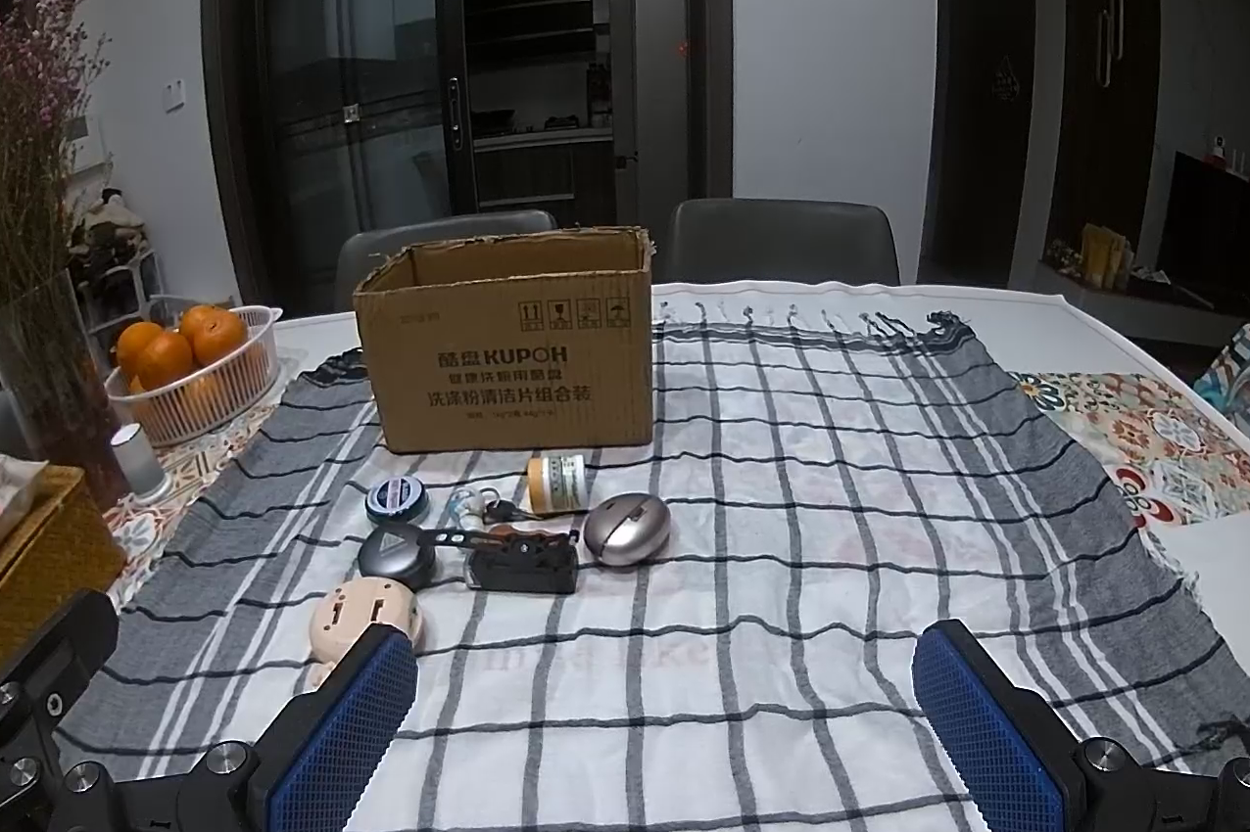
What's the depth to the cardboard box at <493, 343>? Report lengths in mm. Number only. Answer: 433
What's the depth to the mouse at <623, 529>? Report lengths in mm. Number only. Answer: 372
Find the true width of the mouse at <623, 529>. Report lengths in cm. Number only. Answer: 5.7
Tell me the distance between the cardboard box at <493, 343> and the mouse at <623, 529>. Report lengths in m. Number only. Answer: 0.176
